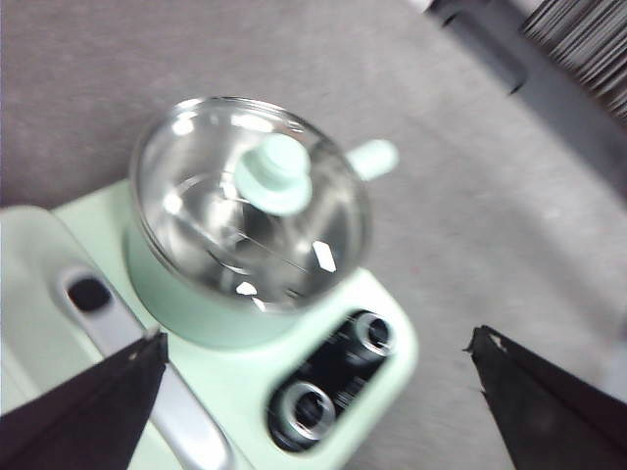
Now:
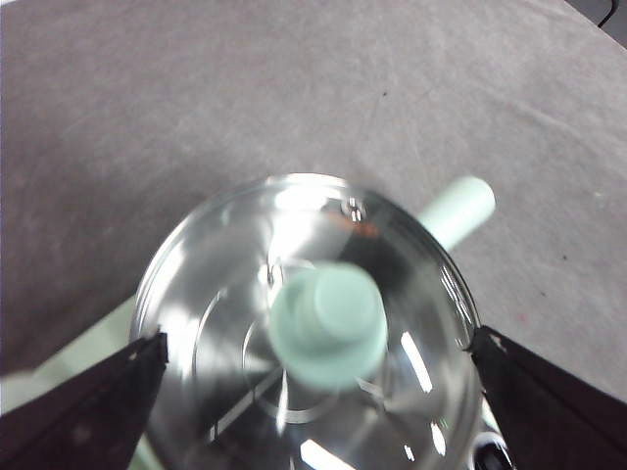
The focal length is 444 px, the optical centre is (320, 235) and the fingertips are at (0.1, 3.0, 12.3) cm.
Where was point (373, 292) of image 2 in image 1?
[305, 157]
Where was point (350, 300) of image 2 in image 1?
[291, 156]
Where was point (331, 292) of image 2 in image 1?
[278, 148]
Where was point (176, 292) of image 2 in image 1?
[165, 159]
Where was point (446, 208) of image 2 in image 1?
[360, 155]
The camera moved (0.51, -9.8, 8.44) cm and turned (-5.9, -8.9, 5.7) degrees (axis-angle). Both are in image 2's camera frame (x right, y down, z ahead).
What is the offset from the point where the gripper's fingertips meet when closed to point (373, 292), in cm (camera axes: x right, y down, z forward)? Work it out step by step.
Same point in image 1: (305, 157)
Lens distortion: small
Corrected for the turn = (305, 157) rotated by (5.9, 8.9, -5.7) degrees = (364, 107)
Disparity in y = 107 − 292 = -185 px
Pixels from centre = 107 − 235 = -128 px
Depth = (focal length × move down − pixels from centre × move ahead) / disparity = (444 × (-9.8) − (-128) × 8.44) / (-185) = (-4351.2 − (-1080.32)) / (-185) = -3270.88 / (-185) = 17.7 cm
Right of the camera = (x − centre x) × depth / focal length = (373 − 320) × 17.7 / 444 = 2.1 cm
Down from the camera = (y − centre y) × depth / focal length = (292 − 235) × 17.7 / 444 = 2.3 cm
Offset = (right, down, depth) − fingertips = (2.1, 2.3, 17.7) − (0.1, 3.0, 12.3) = (2.0, -0.7, 5.4) cm
Is that point where the fingertips would close? no
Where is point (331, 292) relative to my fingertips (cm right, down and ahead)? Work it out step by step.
Same point in image 1: (278, 148)
Lens distortion: small
Corrected for the turn = (278, 148) rotated by (5.9, 8.9, -5.7) degrees = (336, 101)
Disparity in y = 101 − 292 = -191 px
Pixels from centre = 101 − 235 = -134 px
Depth = (focal length × move down − pixels from centre × move ahead) / disparity = (444 × (-9.8) − (-134) × 8.44) / (-191) = (-4351.2 − (-1130.96)) / (-191) = -3220.24 / (-191) = 16.9 cm
Right of the camera = (x − centre x) × depth / focal length = (331 − 320) × 16.9 / 444 = 0.4 cm
Down from the camera = (y − centre y) × depth / focal length = (292 − 235) × 16.9 / 444 = 2.2 cm
Offset = (right, down, depth) − fingertips = (0.4, 2.2, 16.9) − (0.1, 3.0, 12.3) = (0.3, -0.8, 4.6) cm
Is that point where the fingertips would close? no
